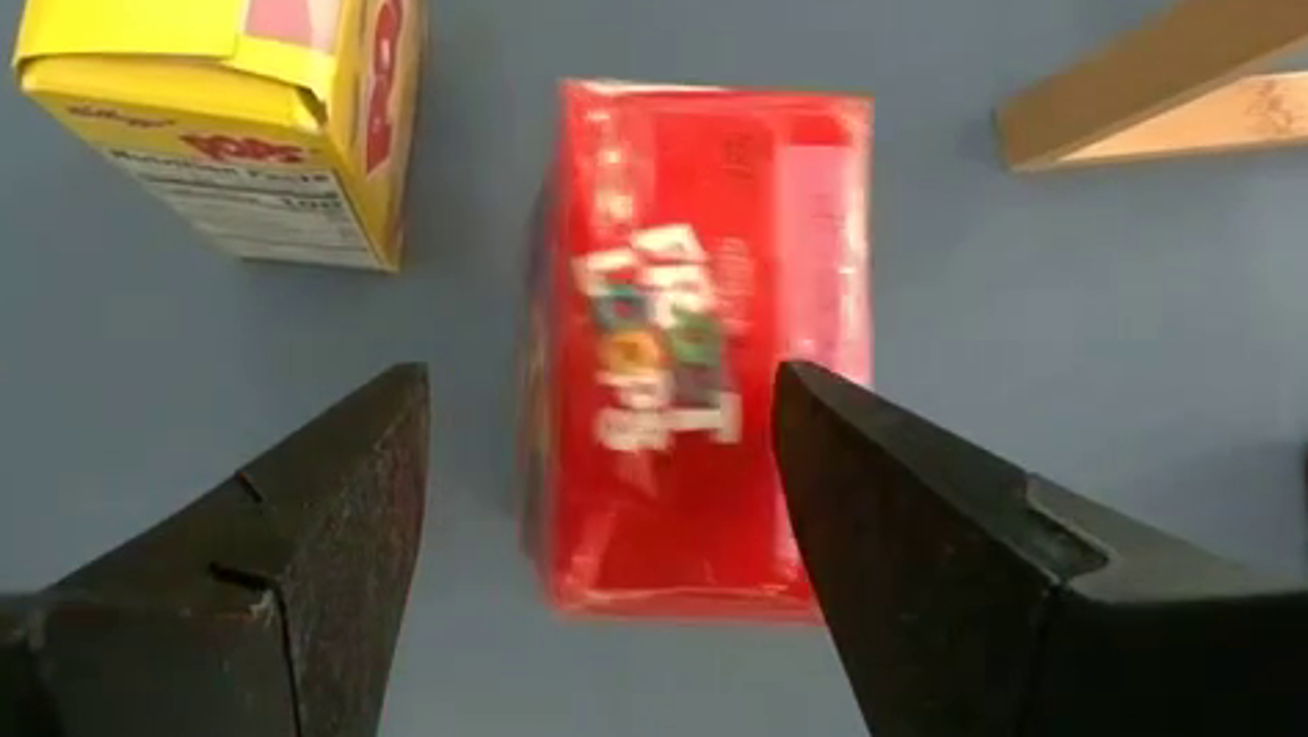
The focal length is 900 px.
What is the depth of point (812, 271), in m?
0.113
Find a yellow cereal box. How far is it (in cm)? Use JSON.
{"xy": [222, 17], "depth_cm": 11.1}
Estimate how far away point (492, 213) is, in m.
0.236
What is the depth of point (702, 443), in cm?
10.8
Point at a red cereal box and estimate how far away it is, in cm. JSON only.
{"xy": [699, 274], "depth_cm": 11.2}
